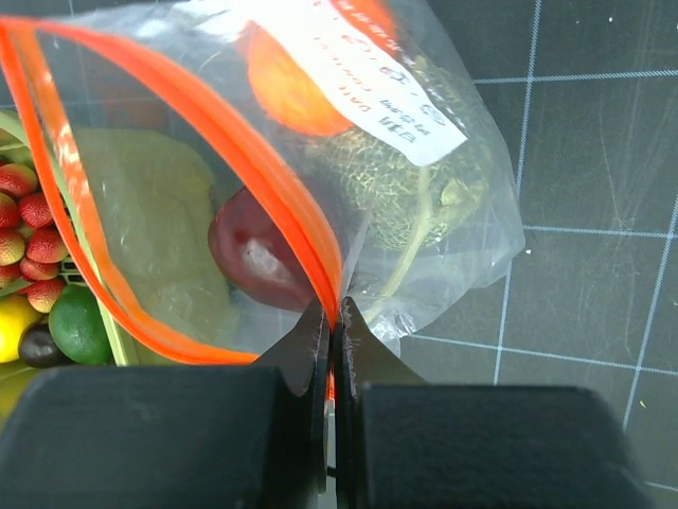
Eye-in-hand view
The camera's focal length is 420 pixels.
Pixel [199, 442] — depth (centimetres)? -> 3.1 cm
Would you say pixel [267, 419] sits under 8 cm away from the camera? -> yep
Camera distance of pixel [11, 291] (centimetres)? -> 46.1 cm
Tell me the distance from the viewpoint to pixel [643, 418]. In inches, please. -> 13.3 in
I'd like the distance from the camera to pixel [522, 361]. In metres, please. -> 0.356 m
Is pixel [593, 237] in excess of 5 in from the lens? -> yep
